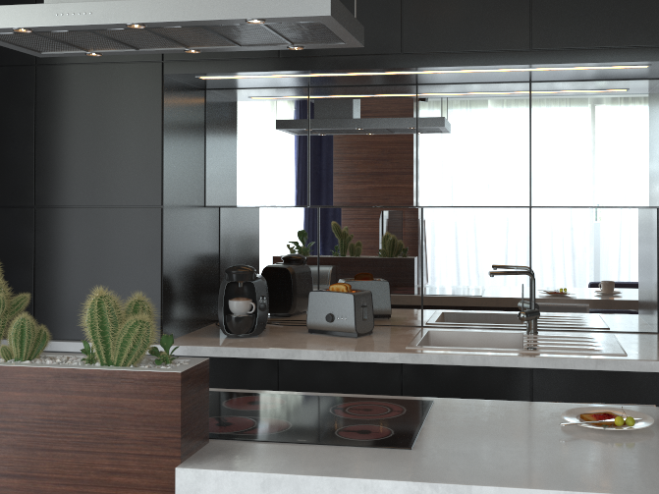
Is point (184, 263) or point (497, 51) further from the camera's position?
point (184, 263)

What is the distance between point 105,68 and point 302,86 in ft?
2.85

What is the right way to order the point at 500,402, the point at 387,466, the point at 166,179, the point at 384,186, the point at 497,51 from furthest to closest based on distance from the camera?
the point at 384,186 → the point at 166,179 → the point at 497,51 → the point at 500,402 → the point at 387,466

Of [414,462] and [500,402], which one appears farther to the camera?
[500,402]

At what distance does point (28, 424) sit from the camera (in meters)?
2.07

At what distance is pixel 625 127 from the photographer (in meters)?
3.62

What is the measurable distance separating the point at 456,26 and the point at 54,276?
1959mm

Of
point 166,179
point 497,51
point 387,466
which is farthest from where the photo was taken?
point 166,179

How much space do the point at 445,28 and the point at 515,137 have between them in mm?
671

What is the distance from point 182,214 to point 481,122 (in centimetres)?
137

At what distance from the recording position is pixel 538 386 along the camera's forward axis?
10.8ft

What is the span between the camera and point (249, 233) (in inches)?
166

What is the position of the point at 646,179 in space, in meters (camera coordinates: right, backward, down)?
(1.35, -3.62, -0.29)

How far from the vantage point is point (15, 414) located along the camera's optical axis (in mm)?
2073

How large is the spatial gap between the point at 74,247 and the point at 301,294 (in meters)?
1.08

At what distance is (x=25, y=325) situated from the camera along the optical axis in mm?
2107

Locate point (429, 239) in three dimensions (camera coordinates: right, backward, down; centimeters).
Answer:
(47, -403, -4)

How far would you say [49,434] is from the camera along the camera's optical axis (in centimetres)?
206

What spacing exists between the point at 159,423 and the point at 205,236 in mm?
2146

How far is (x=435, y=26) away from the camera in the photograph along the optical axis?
331cm

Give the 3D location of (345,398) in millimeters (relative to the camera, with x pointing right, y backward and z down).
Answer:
(48, -2601, 445)

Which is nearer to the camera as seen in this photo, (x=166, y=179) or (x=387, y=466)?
(x=387, y=466)

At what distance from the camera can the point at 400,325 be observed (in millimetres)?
4087
